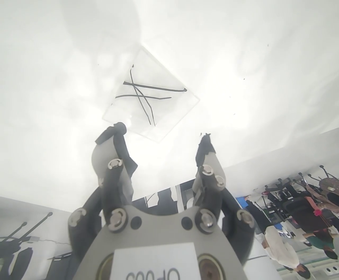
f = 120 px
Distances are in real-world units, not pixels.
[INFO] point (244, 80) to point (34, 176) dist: 445 mm
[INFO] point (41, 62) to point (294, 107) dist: 452 mm
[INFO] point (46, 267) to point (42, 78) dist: 5629 mm
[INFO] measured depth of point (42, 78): 143 mm
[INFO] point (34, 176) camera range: 248 mm
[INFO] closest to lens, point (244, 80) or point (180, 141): Point (244, 80)
